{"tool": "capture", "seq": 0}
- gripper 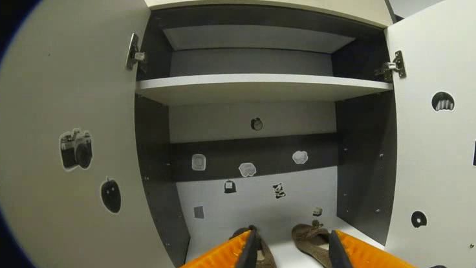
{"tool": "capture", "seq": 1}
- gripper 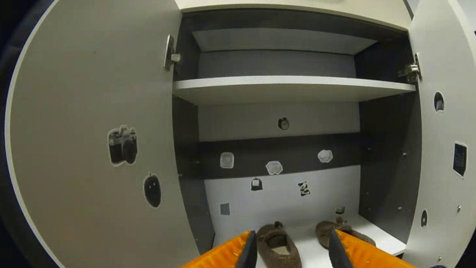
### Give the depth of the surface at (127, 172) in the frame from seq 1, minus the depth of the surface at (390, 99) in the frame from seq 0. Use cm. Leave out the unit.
-15.0

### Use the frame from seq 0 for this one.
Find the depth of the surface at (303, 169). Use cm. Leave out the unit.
56.4

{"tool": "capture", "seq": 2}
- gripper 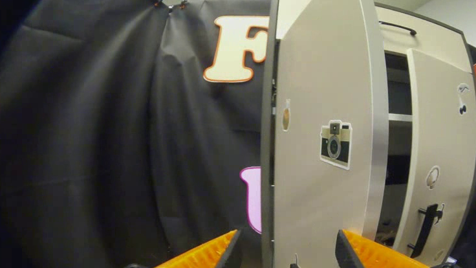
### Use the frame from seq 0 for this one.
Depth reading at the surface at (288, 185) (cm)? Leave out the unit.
56.4

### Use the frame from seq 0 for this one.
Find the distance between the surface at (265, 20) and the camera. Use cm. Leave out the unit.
34.3

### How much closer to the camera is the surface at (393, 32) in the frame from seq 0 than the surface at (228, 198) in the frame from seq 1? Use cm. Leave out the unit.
30.2

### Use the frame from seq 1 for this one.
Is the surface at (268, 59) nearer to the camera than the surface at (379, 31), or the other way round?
surface at (379, 31)

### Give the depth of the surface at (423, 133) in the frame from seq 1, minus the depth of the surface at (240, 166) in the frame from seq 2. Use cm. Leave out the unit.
-38.4

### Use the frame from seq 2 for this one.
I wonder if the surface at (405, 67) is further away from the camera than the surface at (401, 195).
No.

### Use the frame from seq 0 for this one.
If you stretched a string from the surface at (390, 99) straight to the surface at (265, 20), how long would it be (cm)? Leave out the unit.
30.4

